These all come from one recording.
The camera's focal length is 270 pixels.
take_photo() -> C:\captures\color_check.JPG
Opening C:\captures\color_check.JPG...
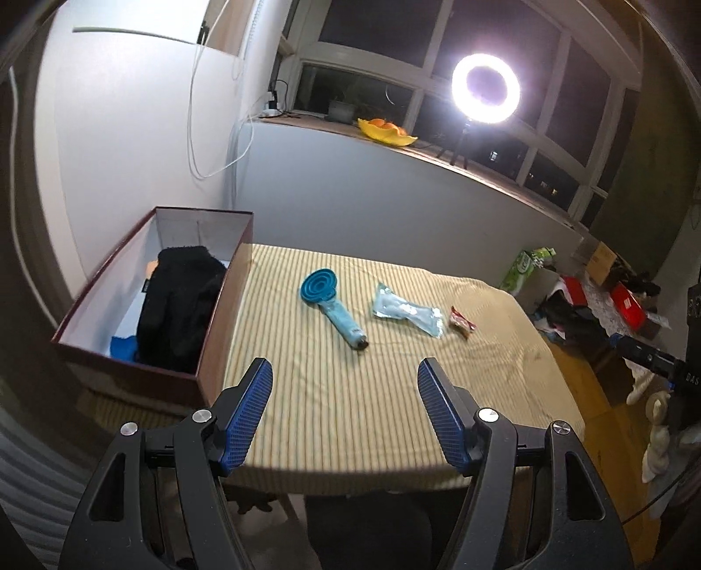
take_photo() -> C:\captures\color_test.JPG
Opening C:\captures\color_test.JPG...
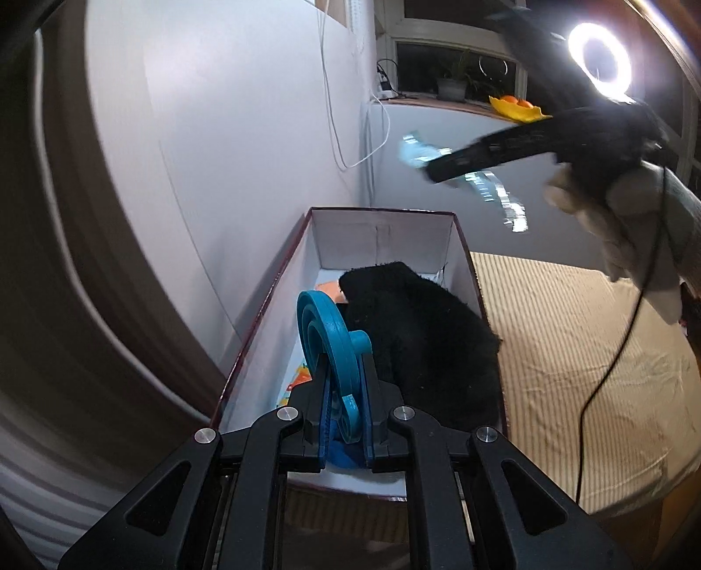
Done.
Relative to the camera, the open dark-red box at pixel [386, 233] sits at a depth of 34 centimeters.
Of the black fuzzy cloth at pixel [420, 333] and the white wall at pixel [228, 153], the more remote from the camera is the black fuzzy cloth.
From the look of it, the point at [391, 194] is 72 centimeters from the camera.
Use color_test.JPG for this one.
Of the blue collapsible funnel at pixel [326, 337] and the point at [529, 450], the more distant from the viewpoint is the point at [529, 450].
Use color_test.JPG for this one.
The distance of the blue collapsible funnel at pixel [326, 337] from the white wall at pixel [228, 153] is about 15 centimeters.
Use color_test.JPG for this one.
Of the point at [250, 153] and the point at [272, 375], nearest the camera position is the point at [250, 153].
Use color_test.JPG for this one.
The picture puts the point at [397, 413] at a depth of 7 centimeters.
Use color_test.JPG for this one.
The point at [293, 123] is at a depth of 25 centimeters.
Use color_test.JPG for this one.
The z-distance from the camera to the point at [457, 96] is 91 centimeters.
